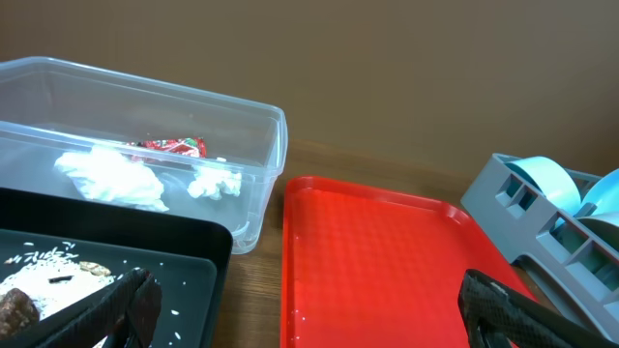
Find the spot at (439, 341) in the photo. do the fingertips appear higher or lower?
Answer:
higher
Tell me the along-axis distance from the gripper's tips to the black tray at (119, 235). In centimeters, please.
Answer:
16.7cm
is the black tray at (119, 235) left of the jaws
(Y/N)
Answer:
Y
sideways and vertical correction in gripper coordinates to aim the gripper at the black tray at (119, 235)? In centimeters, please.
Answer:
18.0cm left, 10.8cm down
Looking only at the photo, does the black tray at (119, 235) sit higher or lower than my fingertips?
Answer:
higher
